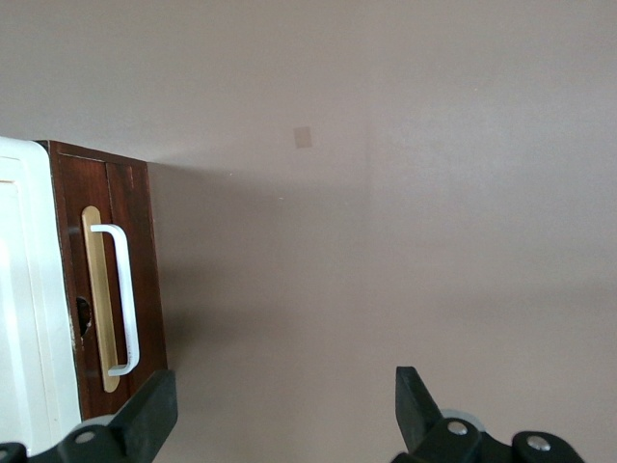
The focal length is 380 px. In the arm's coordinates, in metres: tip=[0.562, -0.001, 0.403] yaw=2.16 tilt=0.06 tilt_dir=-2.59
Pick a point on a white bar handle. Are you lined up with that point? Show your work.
White bar handle: pixel (120, 245)
Spot straight below the gripper: (301, 244)
Offset right in the image ~ -0.194 m
Offset up in the image ~ 0.020 m
Image right, in the arm's axes = (cos(yaw), sin(yaw)) = (cos(2.16), sin(2.16)) = (-0.556, 0.831)
Image up, in the arm's axes = (-sin(yaw), cos(yaw)) = (-0.831, -0.556)
Move = offset right * image right + offset up * image up = -0.194 * (-0.556, 0.831) + 0.020 * (-0.831, -0.556) = (0.091, -0.172) m
New position = tip + move = (0.562, -0.001) + (0.091, -0.172) = (0.653, -0.173) m
Distance to move = sqrt(0.091**2 + (-0.172)**2) = 0.195 m
Lined up (within 0.02 m)? 0.195 >= 0.02, so no
